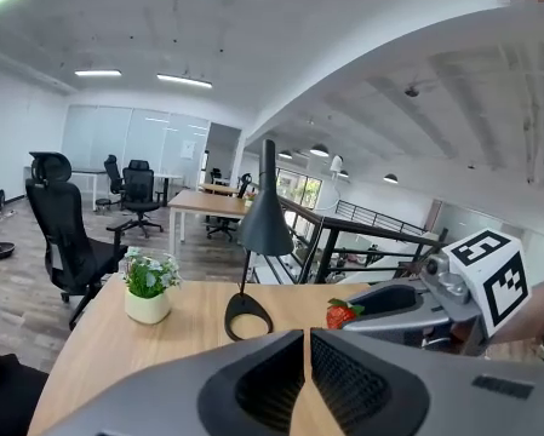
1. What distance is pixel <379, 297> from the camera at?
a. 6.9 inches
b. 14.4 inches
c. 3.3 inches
a
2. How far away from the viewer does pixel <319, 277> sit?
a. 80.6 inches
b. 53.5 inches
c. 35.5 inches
b
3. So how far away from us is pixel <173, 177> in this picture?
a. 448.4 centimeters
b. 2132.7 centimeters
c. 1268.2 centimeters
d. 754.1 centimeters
a
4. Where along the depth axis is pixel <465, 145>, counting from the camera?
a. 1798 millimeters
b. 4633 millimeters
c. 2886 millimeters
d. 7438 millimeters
c
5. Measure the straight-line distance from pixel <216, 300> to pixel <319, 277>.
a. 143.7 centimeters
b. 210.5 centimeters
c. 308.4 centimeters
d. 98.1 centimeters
d
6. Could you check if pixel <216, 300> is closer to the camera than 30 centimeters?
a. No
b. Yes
a
